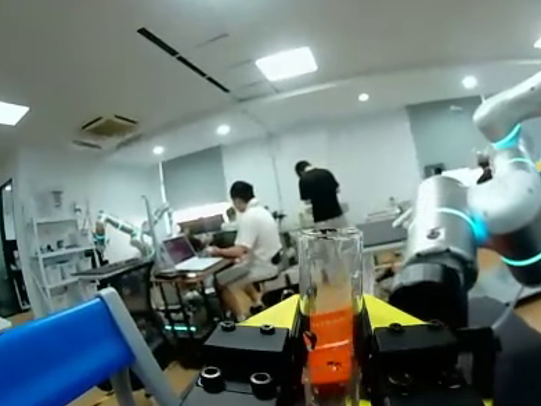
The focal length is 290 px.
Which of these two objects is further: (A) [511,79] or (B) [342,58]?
(A) [511,79]

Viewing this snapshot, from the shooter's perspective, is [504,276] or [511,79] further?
[511,79]

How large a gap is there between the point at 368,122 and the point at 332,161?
96.5 centimetres

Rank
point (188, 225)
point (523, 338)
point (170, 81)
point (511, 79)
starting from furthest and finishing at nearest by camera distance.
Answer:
point (188, 225)
point (511, 79)
point (170, 81)
point (523, 338)

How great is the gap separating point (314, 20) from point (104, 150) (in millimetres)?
3986

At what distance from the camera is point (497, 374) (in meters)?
0.296

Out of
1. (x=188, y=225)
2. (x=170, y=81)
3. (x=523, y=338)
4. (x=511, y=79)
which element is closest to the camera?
(x=523, y=338)

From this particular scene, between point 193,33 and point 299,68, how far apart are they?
1.440 m

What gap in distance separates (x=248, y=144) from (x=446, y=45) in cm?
379.0

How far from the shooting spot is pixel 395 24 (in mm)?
2331

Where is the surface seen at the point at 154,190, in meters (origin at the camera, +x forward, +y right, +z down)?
(5.967, -2.509, -0.236)

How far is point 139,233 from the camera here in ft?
8.661

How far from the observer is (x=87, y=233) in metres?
4.217

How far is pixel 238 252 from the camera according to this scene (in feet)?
8.041

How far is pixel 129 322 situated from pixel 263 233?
230.1cm

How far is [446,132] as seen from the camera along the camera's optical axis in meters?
4.539

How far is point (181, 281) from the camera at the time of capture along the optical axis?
71.43 inches

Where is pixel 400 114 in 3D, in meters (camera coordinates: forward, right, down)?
(4.753, 2.305, -1.606)

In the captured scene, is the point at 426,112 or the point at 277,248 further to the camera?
the point at 426,112

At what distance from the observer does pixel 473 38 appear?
2471 millimetres

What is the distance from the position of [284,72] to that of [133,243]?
249.5 cm

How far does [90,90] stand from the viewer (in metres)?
2.616

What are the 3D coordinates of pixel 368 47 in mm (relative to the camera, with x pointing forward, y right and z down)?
(2822, 1036, -1740)
